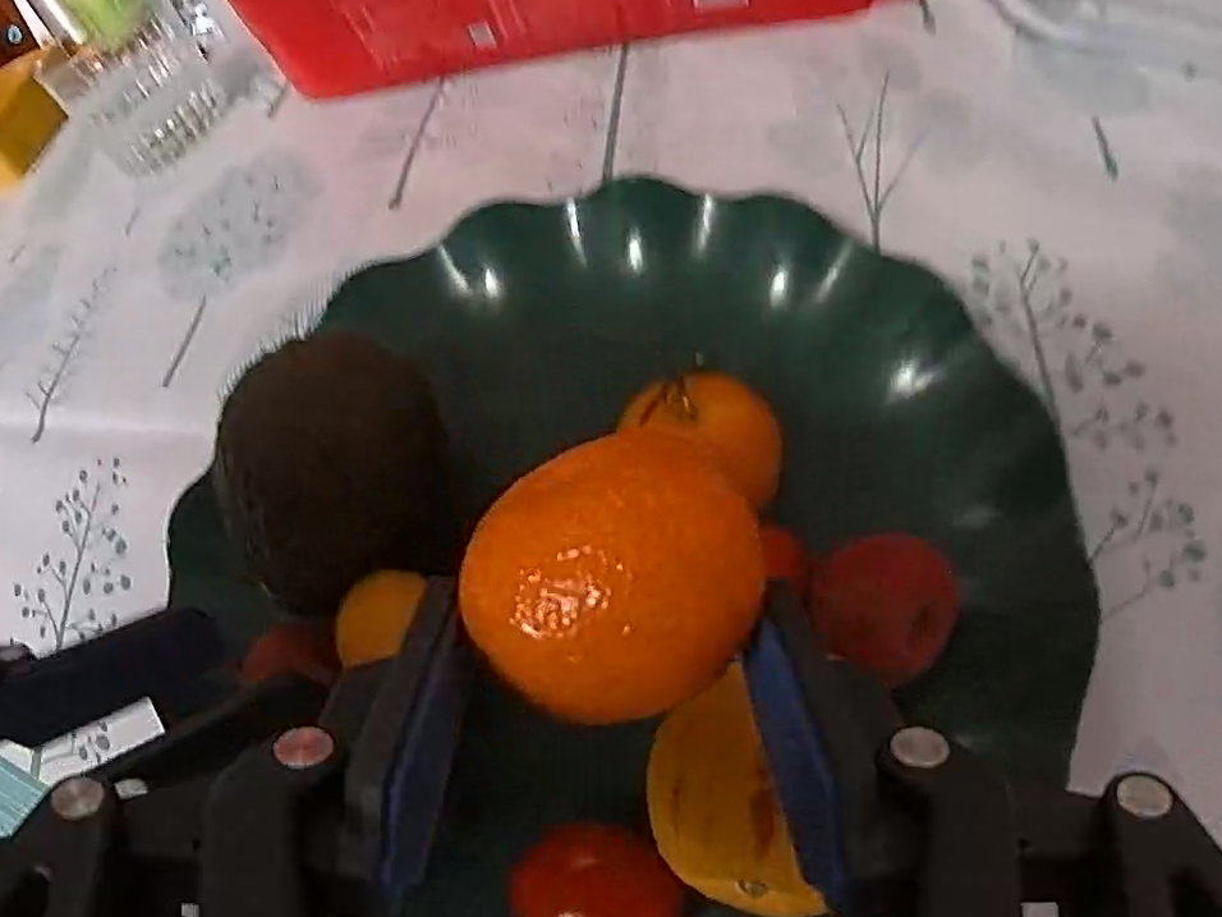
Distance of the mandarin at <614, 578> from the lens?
3.8 inches

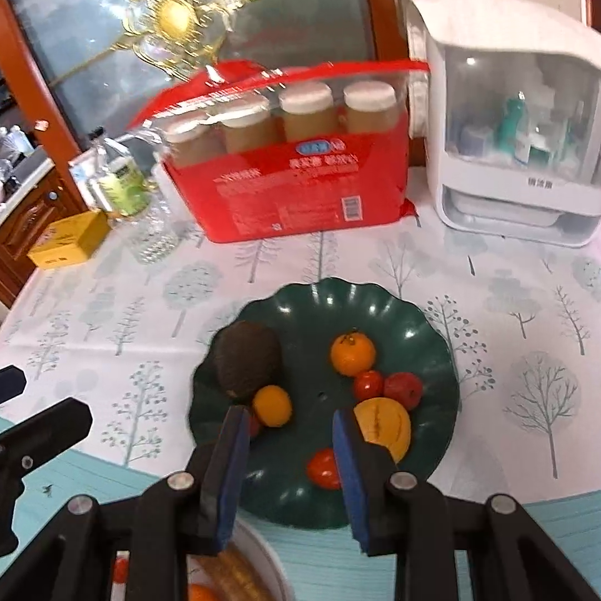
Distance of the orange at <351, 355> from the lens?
11.4 inches

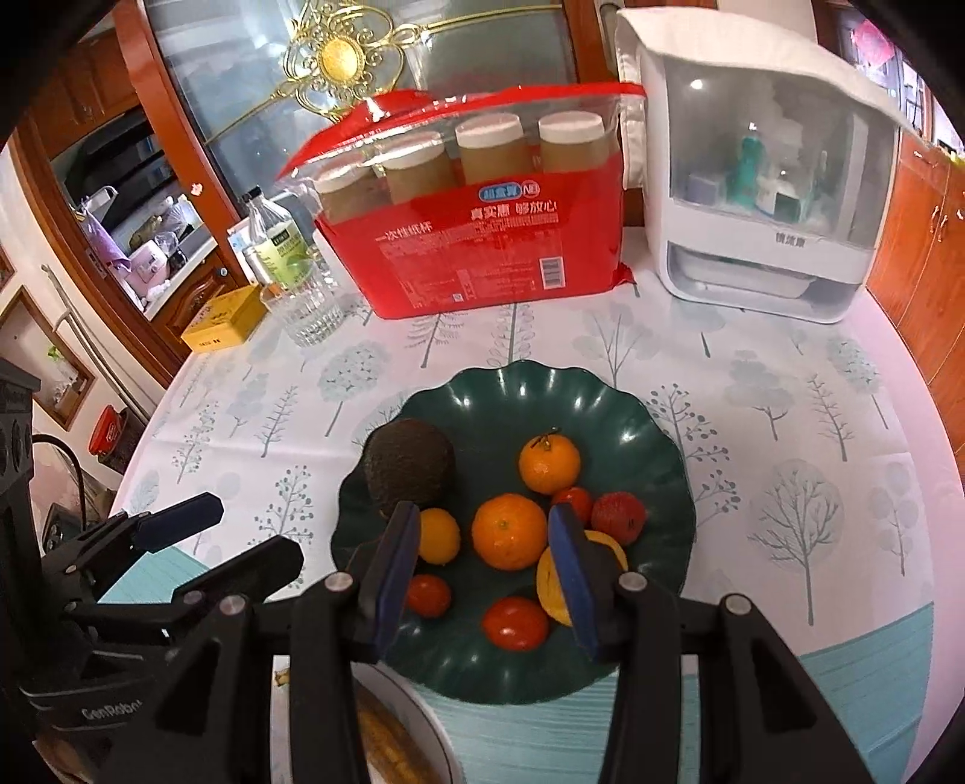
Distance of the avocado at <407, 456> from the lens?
8.9 inches

